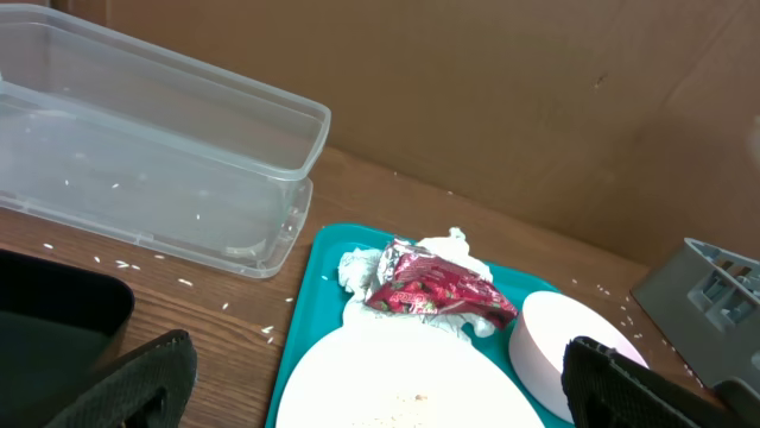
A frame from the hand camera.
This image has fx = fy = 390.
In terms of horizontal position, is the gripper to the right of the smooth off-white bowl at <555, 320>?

Nope.

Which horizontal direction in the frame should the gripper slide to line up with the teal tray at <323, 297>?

left

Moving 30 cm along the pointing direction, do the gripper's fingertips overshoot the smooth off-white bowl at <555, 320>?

Yep.

